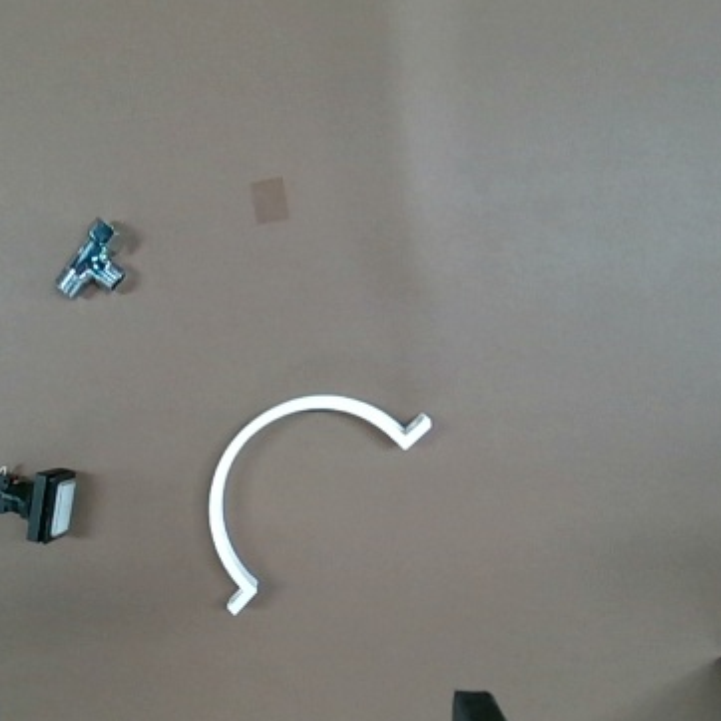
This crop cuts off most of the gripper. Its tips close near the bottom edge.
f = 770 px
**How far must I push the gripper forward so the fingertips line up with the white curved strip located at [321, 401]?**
It's 39.3 centimetres.

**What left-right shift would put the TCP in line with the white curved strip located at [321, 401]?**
About 4.1 centimetres right.

